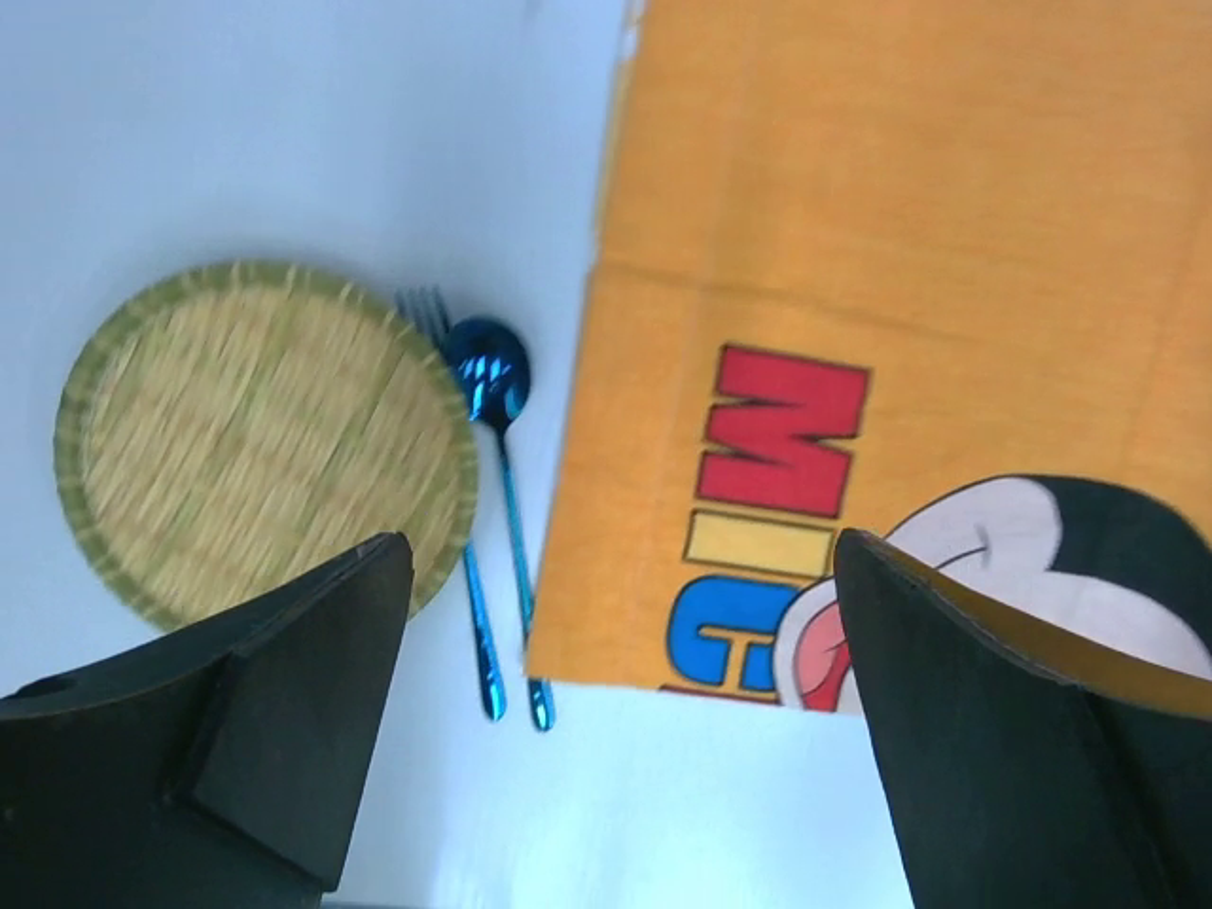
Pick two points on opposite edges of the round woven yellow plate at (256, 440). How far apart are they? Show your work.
True size ≈ 17.7 cm
Edges: (53, 455), (471, 428)
Apparent size = √((471 - 53)² + (455 - 428)²) = 419 px
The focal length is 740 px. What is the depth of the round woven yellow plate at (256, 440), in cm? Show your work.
Depth = focal length · true size / apparent size = 740 · 17.7 / 419 = 31.3 cm
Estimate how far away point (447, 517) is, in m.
0.333
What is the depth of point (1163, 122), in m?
0.339
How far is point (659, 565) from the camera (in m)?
0.363
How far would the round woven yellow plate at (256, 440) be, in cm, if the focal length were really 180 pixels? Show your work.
Depth = focal length · true size / apparent size = 180 · 17.7 / 419 = 7.6 cm
